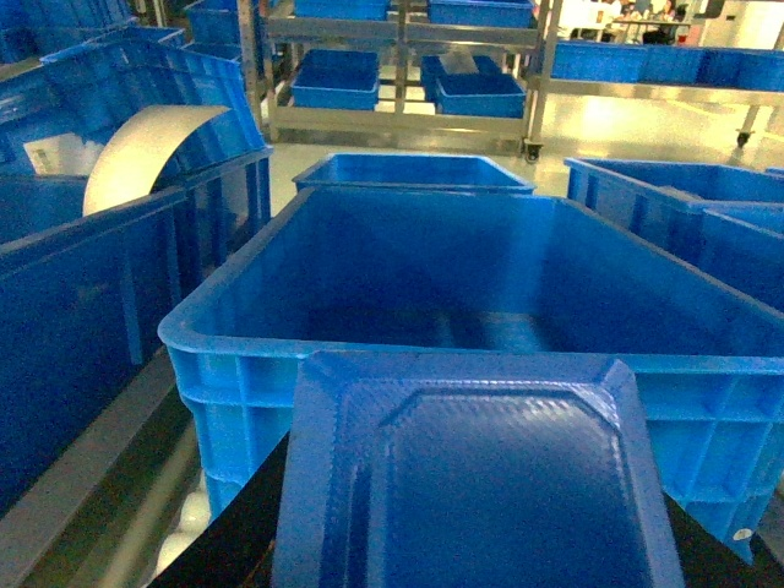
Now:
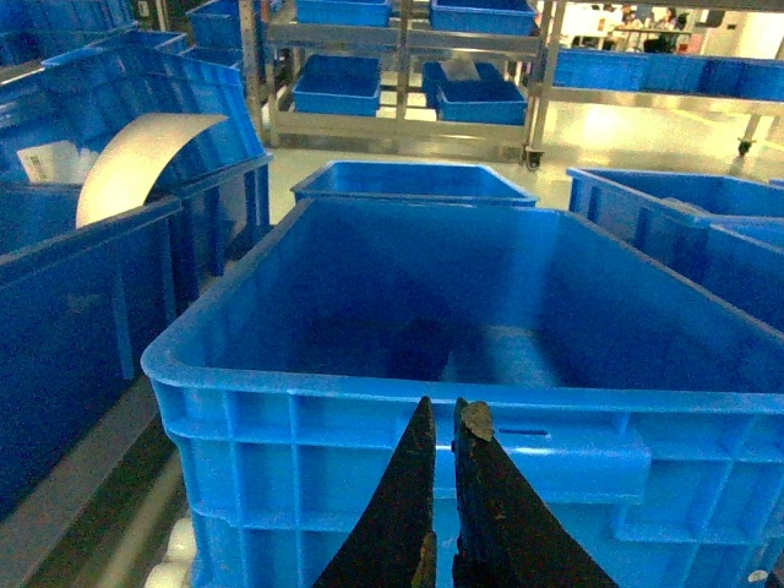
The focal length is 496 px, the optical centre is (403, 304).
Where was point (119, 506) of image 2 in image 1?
[132, 482]
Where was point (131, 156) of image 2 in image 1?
[137, 146]
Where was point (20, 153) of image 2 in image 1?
[26, 146]
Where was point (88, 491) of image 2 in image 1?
[103, 467]
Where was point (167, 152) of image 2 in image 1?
[172, 142]
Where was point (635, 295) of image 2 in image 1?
[629, 276]
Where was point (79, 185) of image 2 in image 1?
[85, 176]
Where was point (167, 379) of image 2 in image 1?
[182, 345]
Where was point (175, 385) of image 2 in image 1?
[191, 351]
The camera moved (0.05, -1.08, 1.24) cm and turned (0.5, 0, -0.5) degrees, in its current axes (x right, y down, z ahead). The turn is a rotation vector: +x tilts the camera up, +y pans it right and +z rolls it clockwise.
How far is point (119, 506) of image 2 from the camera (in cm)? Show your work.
Match in image 1: (132, 482)
Lens distortion: small
Without the rotation = (132, 482) rotated by (-0.5, 0, 0.5) degrees = (130, 485)
Shift in y = 485 - 506 = -21 px
Pixels from centre = 485 - 304 = 181 px
Depth = (focal length * move down - pixels from centre * move ahead) / shift = (496 * (-1.08) - 181 * 1.24) / (-21) = (-535.68 - 224.44) / (-21) = -760.12 / (-21) = 36.2 cm
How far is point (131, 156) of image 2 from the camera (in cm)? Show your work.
Match in image 1: (137, 146)
Lens distortion: small
Without the rotation = (137, 146) rotated by (-0.5, 0, 0.5) degrees = (139, 148)
Shift in x = 139 - 131 = 8 px, too small to triangulate
Depth by eye: about 51.9 cm
